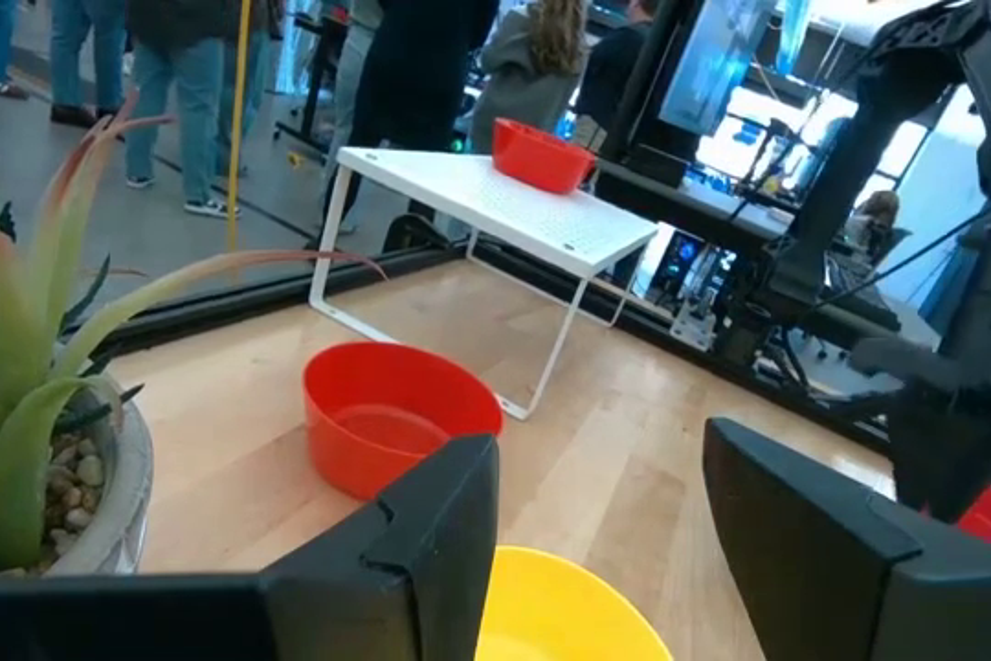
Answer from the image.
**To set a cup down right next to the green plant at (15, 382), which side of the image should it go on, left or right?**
Left.

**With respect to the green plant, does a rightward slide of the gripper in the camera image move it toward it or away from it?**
Away from it.

